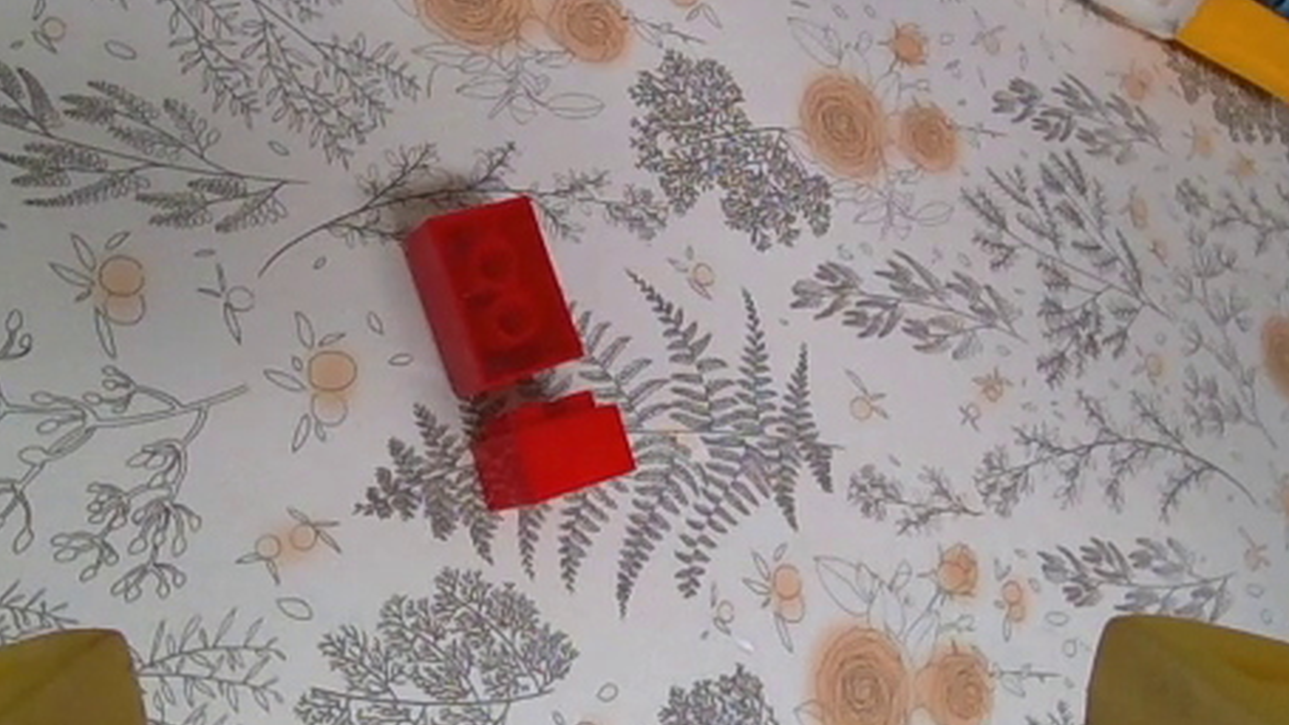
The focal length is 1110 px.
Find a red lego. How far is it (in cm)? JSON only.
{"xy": [480, 264], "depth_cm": 29.8}
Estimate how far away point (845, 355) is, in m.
0.378
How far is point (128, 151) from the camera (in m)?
0.284
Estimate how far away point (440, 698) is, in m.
0.286
